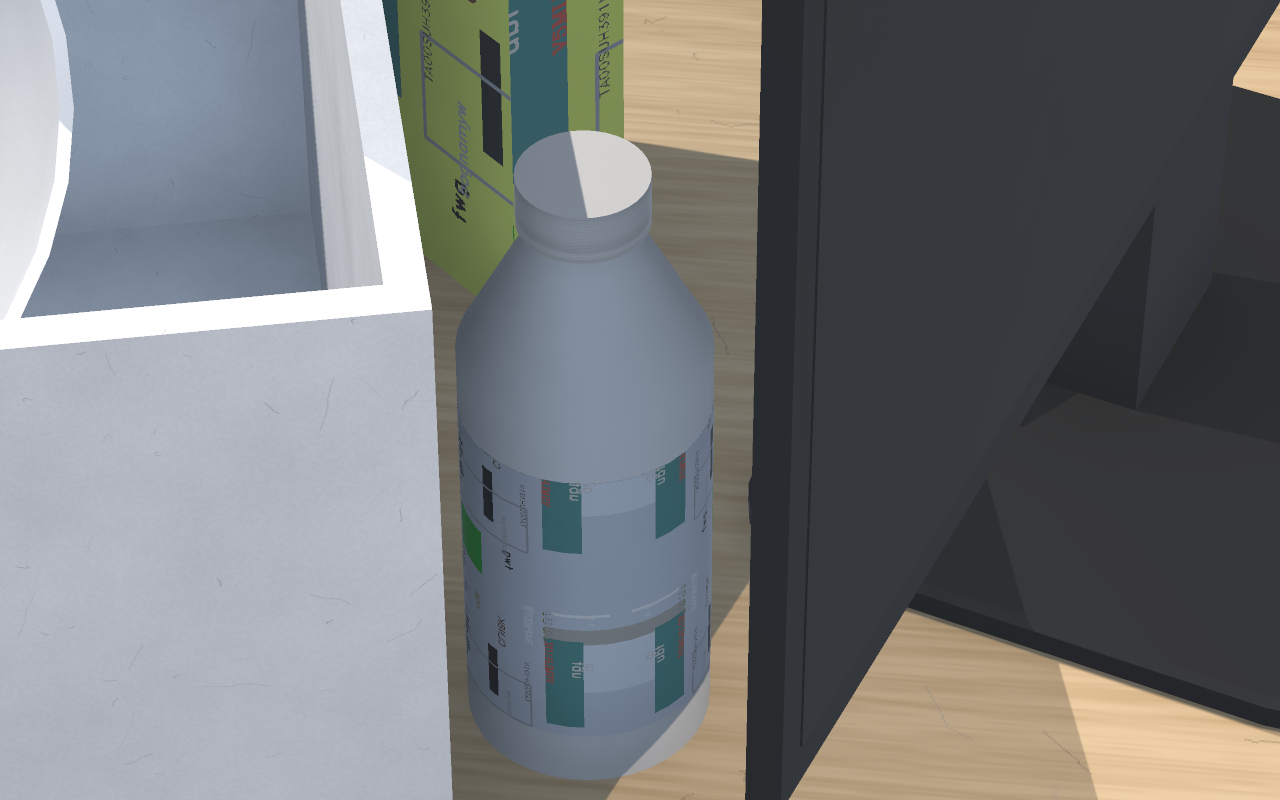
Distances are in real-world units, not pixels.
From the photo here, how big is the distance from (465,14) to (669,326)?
16.6 cm

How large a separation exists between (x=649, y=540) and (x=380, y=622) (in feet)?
0.396

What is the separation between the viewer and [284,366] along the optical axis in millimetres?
880

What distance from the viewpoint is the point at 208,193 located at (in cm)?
122.5

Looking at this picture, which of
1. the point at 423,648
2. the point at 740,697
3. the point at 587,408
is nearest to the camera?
the point at 423,648

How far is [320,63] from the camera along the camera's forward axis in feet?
3.538

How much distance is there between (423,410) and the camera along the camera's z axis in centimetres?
89.3

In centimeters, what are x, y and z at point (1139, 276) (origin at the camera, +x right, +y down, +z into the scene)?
(12.4, -3.1, 113.7)

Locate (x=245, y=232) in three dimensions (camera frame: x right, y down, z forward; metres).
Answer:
(-0.106, -0.045, 1.228)

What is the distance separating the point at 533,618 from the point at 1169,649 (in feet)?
0.525

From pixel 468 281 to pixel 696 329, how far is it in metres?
0.199

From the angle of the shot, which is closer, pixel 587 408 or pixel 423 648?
pixel 423 648

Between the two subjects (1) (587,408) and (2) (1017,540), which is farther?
(2) (1017,540)

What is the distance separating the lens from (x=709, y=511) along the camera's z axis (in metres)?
1.057

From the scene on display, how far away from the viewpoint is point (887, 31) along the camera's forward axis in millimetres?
844

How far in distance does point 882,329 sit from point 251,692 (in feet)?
0.499

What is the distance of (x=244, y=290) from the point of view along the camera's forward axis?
3.972ft

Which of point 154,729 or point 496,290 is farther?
point 496,290

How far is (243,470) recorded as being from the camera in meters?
0.897

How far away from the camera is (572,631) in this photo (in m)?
1.052

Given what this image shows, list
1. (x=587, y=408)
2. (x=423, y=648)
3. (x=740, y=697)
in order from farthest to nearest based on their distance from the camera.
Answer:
(x=740, y=697), (x=587, y=408), (x=423, y=648)

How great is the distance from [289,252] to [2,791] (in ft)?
0.990

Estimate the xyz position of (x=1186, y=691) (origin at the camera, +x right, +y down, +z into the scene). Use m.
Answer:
(0.131, 0.070, 1.100)
